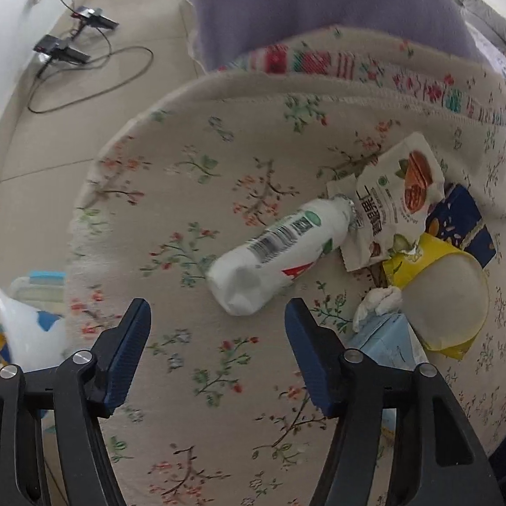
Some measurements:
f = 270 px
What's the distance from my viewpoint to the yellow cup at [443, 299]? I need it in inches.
5.5 inches
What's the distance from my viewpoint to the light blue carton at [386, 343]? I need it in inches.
5.4 inches
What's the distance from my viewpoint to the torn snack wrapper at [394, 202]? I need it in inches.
6.6 inches
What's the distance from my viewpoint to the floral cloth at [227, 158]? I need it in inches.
8.1 inches
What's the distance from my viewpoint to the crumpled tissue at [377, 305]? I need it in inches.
6.5 inches
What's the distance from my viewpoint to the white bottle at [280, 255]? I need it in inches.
6.2 inches
